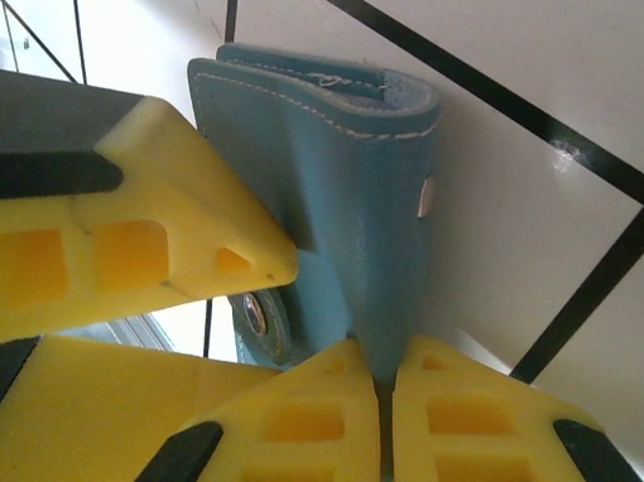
Relative to the gripper's current aim, how far over and up or down is the wallet at (330, 138) (cm)? Leave out the unit. Positive means right and up. (-0.8, 4.7)
